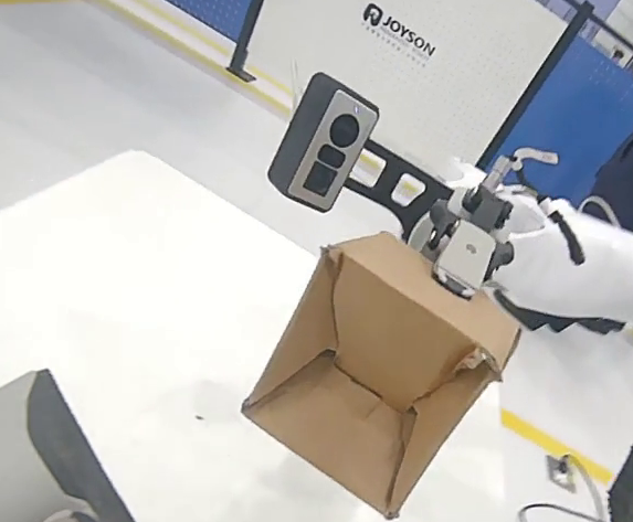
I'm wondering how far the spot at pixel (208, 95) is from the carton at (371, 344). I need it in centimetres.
280.3 centimetres

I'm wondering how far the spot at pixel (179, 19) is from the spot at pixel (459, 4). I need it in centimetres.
149.6 centimetres

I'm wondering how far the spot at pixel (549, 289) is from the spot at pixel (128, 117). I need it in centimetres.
212.7 centimetres

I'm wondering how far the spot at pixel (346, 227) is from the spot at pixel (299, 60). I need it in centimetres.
115.4 centimetres

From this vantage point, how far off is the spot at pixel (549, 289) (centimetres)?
38.6 centimetres

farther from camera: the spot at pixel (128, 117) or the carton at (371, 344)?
The spot at pixel (128, 117)

